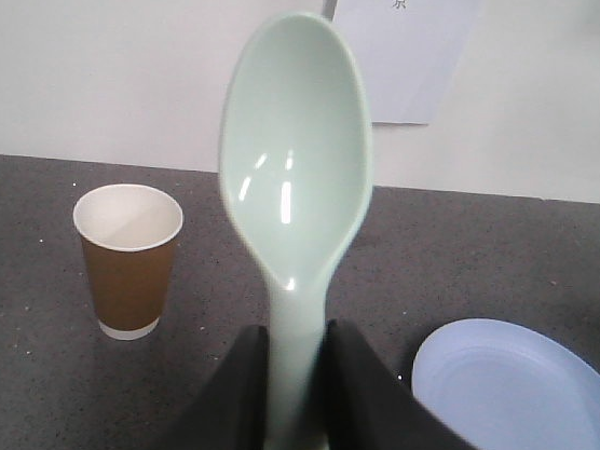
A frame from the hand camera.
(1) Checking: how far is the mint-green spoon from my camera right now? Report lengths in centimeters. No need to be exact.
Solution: About 13 cm.
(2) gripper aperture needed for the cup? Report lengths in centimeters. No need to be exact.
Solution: Best guess: 8 cm.
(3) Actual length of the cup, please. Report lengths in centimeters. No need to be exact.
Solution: 14 cm, roughly.
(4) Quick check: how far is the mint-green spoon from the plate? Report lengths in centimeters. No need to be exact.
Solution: About 50 cm, straight-line.
